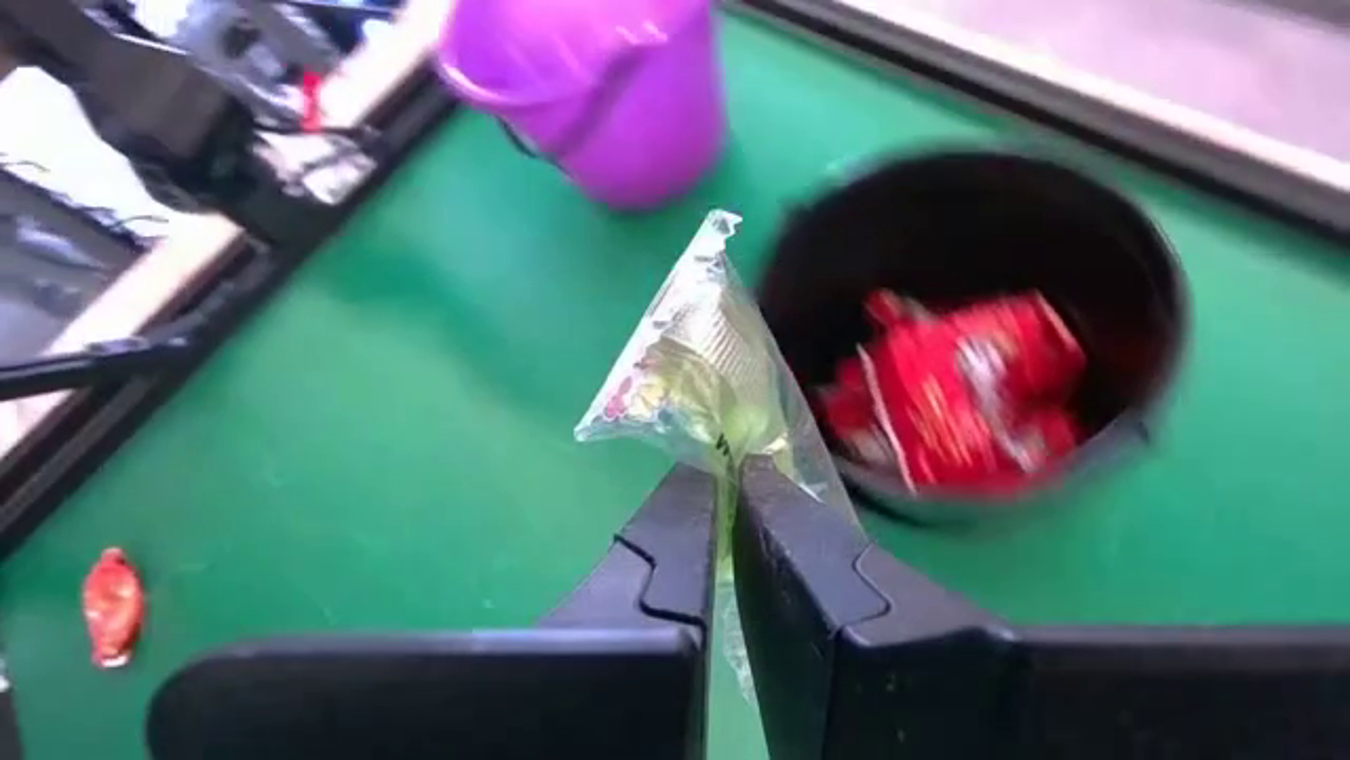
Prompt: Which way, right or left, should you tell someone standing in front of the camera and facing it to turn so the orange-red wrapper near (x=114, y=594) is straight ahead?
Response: right

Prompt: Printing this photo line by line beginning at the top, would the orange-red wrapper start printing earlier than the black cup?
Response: no

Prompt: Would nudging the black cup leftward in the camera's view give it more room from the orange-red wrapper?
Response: no

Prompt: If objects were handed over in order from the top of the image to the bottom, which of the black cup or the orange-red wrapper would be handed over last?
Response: the orange-red wrapper

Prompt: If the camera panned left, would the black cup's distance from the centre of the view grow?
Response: yes

